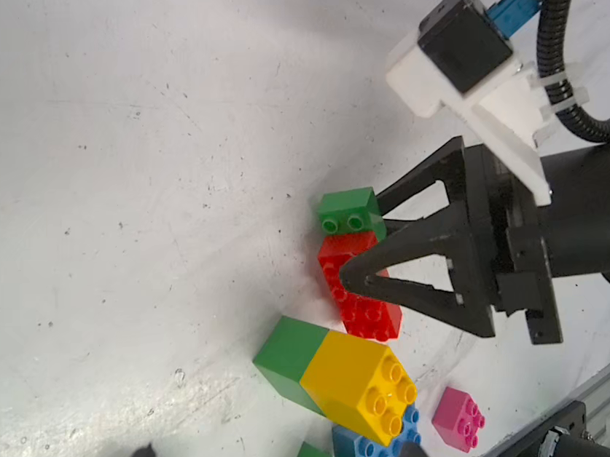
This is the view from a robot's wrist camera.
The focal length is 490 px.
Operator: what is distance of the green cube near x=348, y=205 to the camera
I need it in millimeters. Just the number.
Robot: 290
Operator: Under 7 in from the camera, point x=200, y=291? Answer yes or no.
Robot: No
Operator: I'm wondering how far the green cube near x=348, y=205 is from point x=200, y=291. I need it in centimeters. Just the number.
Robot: 9.7
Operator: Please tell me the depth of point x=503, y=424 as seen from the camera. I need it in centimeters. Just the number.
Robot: 50.0
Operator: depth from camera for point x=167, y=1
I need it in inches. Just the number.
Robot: 9.1
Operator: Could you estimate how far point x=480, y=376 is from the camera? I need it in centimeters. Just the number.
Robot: 46.5
